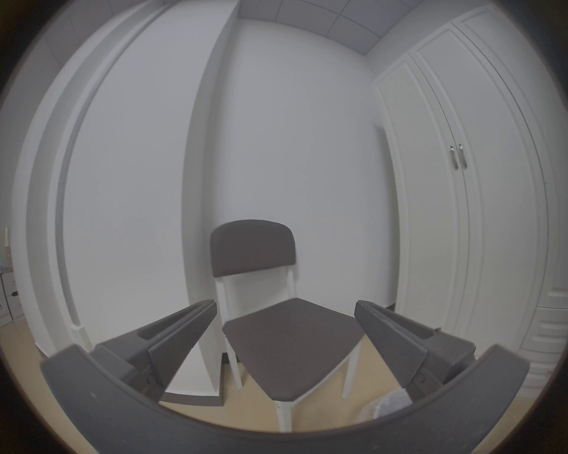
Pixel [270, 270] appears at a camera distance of 75.9 cm.
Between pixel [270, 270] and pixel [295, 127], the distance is 82.6 cm.
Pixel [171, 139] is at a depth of 38.9 cm.
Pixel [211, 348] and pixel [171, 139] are 81.9 cm apart.
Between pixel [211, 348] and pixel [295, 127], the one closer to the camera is pixel [211, 348].
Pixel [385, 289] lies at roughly 102.0 cm from the camera.
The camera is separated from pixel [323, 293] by 85.4 cm.
